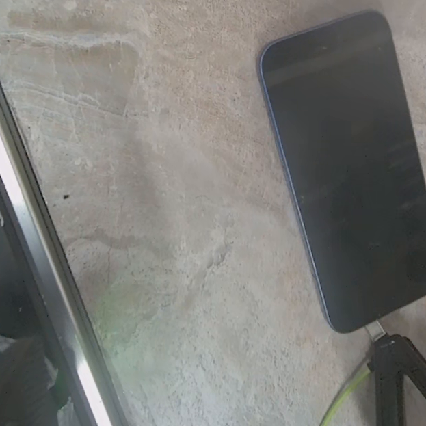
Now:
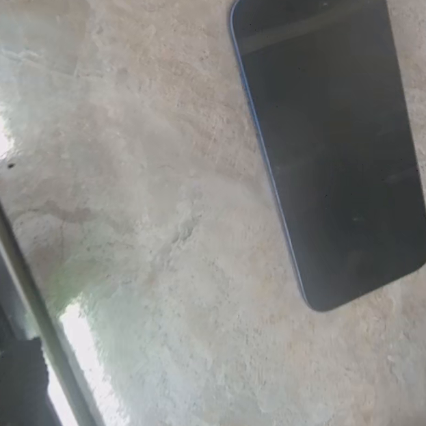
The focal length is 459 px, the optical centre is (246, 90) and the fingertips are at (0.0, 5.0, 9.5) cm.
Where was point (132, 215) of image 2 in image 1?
[171, 241]
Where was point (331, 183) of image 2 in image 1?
[349, 211]
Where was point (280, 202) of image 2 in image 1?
[304, 228]
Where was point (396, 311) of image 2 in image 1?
[412, 333]
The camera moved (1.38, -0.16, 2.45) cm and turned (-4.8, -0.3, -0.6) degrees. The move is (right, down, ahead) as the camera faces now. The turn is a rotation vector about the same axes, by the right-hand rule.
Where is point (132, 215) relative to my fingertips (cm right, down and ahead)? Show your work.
Match in image 1: (171, 241)
Lens distortion: small
Without the rotation = (171, 241) rotated by (4.8, 0.3, 0.6) degrees = (174, 199)
Shift in x = 174 - 132 = 42 px
Pixels from centre = 174 - 246 = -72 px
Depth = (focal length * move right - pixels from centre * move ahead) / shift = (459 * 1.38 - (-72) * 2.45) / 42 = (633.42 - (-176.4)) / 42 = 809.82 / 42 = 19.3 cm
Right of the camera: about -4.8 cm
Down from the camera: about 4.9 cm
From the fingertips = (right, down, depth) - fingertips = (-4.8, 4.9, 19.3) - (0.0, 5.0, 9.5) = (-4.8, -0.1, 9.8) cm
Between the fingers? no
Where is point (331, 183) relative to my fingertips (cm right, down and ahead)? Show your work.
Match in image 1: (349, 211)
Lens distortion: small
Without the rotation = (349, 211) rotated by (4.8, 0.3, 0.6) degrees = (349, 172)
Shift in x = 349 - 331 = 18 px
Pixels from centre = 349 - 246 = 103 px
Depth = (focal length * move right - pixels from centre * move ahead) / shift = (459 * 1.38 - 103 * 2.45) / 18 = (633.42 - 252.35) / 18 = 381.07 / 18 = 21.2 cm
Right of the camera: about 3.9 cm
Down from the camera: about 4.0 cm
From the fingertips = (right, down, depth) - fingertips = (3.9, 4.0, 21.2) - (0.0, 5.0, 9.5) = (3.9, -1.0, 11.7) cm
Between the fingers? no
